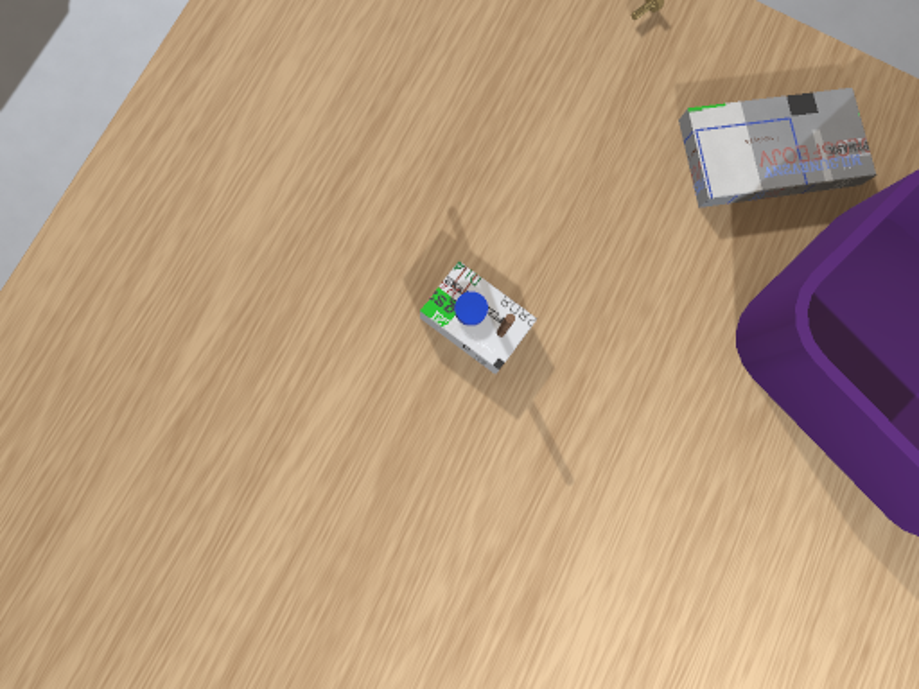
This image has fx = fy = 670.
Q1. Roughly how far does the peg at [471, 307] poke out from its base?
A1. about 7 mm

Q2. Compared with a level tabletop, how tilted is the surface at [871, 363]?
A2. about 0 degrees

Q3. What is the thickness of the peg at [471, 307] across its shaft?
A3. about 22 mm

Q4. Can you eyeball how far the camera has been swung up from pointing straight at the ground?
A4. about 10 degrees

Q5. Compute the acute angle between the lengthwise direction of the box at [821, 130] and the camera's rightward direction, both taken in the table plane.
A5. about 9 degrees

